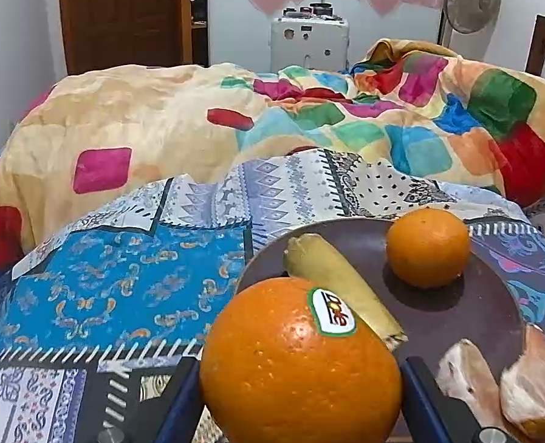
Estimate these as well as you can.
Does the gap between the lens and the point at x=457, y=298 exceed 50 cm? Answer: No.
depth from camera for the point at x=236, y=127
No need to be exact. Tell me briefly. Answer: Estimated at 61 cm.
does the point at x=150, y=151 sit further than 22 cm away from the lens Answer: Yes.
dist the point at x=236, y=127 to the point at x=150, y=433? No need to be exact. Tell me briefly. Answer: About 57 cm, straight-line.
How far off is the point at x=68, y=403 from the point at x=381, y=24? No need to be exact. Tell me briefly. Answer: roughly 224 cm
